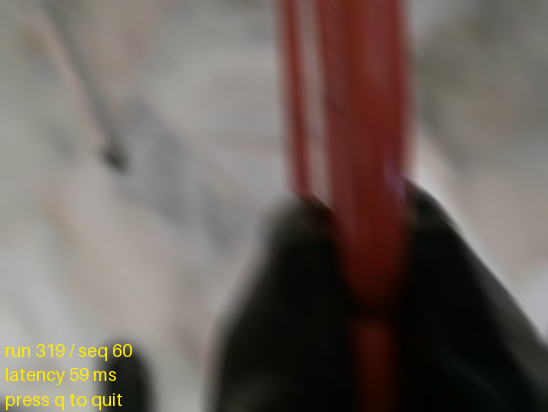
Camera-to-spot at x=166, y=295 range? approximately 0.682 metres
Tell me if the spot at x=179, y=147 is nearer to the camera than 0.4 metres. no
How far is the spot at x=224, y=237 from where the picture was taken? approximately 0.685 metres
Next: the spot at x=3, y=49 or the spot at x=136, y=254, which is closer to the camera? the spot at x=136, y=254
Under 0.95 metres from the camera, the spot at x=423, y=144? yes
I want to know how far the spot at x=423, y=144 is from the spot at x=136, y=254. approximately 0.425 metres
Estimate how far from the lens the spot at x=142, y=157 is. approximately 0.724 metres
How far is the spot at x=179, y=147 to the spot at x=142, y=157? approximately 0.057 metres
